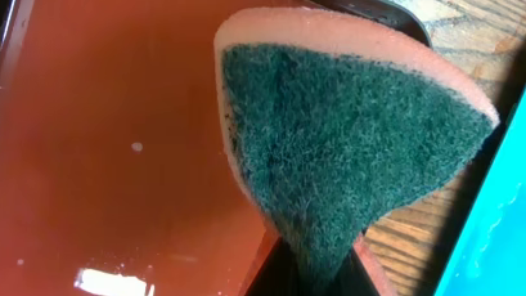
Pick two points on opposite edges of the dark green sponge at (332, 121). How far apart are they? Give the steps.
Physical span ≈ 4.0 cm
Endpoints: (265, 42), (403, 205)
Apparent span = √((403 − 265)² + (205 − 42)²) = 214 px
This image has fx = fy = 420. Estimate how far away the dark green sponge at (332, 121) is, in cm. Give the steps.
Depth = focal length × physical span ÷ apparent span = 420 × 4.0 ÷ 214 = 7.9 cm
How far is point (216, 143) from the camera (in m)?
0.209
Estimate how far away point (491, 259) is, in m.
0.247
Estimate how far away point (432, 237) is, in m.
0.242
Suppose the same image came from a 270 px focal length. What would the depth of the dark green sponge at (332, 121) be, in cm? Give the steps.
Depth = focal length × physical span ÷ apparent span = 270 × 4.0 ÷ 214 = 5.0 cm
